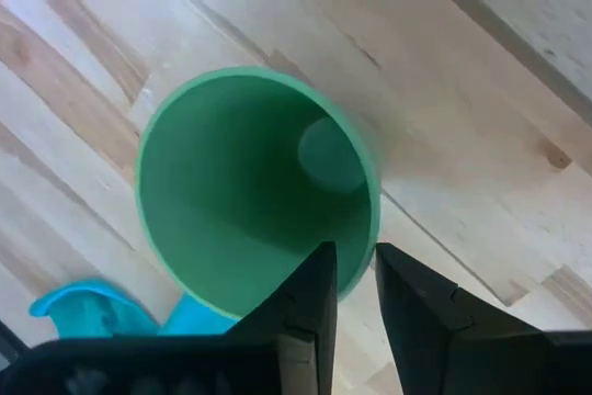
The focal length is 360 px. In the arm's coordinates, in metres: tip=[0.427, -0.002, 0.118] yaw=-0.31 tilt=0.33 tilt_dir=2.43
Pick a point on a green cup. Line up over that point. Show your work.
Green cup: at (258, 187)
Going straight down, the gripper lands at: (407, 184)
Offset right in the picture: about -0.074 m
Offset up in the picture: about 0.005 m
Picture right, in the arm's axes = (cos(yaw), sin(yaw)) = (cos(-0.31), sin(-0.31)) = (0.952, -0.305)
Picture up, in the arm's axes = (-sin(yaw), cos(yaw)) = (0.305, 0.952)
Move = offset right * picture right + offset up * picture up = -0.074 * (0.952, -0.305) + 0.005 * (0.305, 0.952) = (-0.069, 0.027) m
New position = tip + move = (0.427, -0.002) + (-0.069, 0.027) = (0.358, 0.025) m
Distance to move = sqrt((-0.069)^2 + 0.027^2) = 0.074 m
Already lined up (within 0.02 m)? 0.074 >= 0.02, so no
